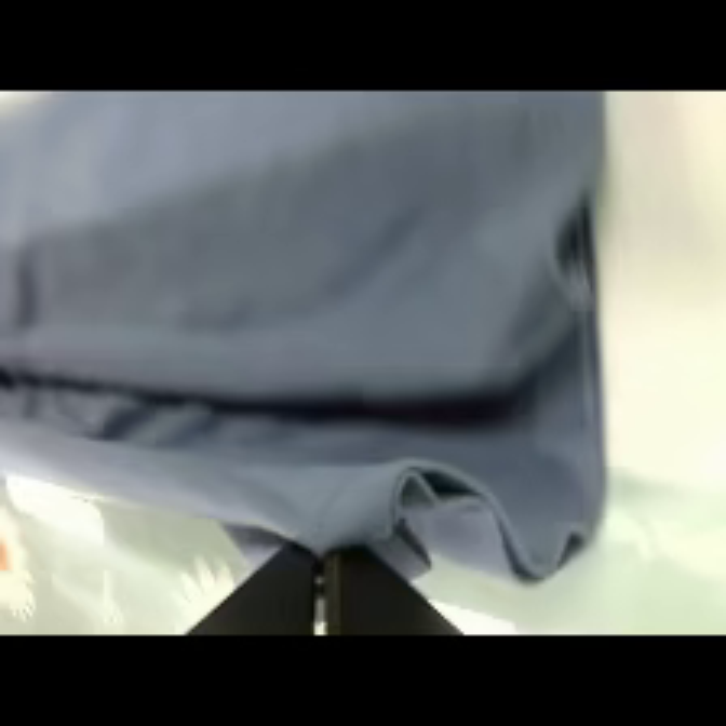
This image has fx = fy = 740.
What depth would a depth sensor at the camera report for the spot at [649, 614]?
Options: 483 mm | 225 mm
225 mm
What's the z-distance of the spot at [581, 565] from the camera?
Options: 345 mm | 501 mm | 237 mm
237 mm
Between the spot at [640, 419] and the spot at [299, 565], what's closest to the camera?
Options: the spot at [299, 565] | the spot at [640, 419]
the spot at [299, 565]
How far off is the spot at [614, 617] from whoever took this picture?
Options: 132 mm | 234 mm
234 mm
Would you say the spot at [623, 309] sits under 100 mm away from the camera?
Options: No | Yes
No
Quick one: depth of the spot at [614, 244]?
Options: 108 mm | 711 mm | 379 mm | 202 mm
202 mm
